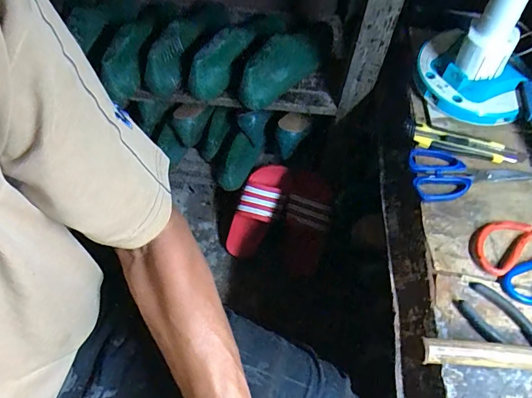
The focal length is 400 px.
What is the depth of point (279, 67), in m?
0.78
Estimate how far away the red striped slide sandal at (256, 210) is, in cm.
100.1
